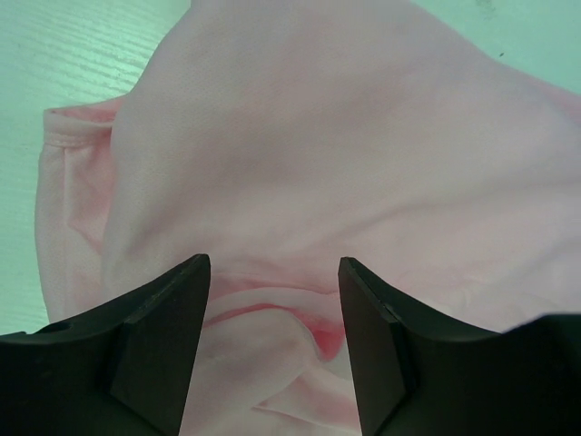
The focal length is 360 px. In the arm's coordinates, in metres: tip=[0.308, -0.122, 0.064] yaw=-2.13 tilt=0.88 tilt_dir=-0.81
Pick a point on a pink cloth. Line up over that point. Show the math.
Pink cloth: at (289, 136)
Going straight down, the gripper lands at: (259, 256)
Error right in the image ≈ 0.017 m
Error up in the image ≈ 0.060 m
Image right, in the arm's axes = (cos(yaw), sin(yaw)) = (cos(-2.13), sin(-2.13)) = (-0.531, -0.848)
Image up, in the arm's axes = (-sin(yaw), cos(yaw)) = (0.848, -0.531)
Move = error right * image right + error up * image up = 0.017 * (-0.531, -0.848) + 0.060 * (0.848, -0.531) = (0.042, -0.046) m
Target = tip + move = (0.308, -0.122) + (0.042, -0.046) = (0.350, -0.168) m
Length of the move = sqrt(0.042^2 + (-0.046)^2) = 0.062 m
Already lined up (within 0.02 m)? 0.062 >= 0.02, so no
